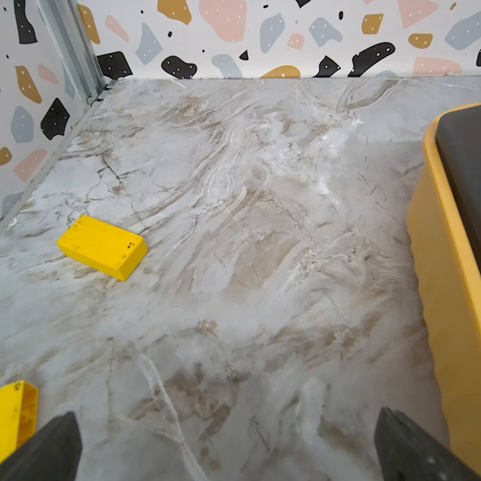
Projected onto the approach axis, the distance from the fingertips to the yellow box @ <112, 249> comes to 14cm.
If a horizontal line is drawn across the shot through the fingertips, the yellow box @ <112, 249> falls above it.
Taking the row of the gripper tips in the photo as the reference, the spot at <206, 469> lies below it.
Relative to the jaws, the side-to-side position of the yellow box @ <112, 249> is 8cm to the left.
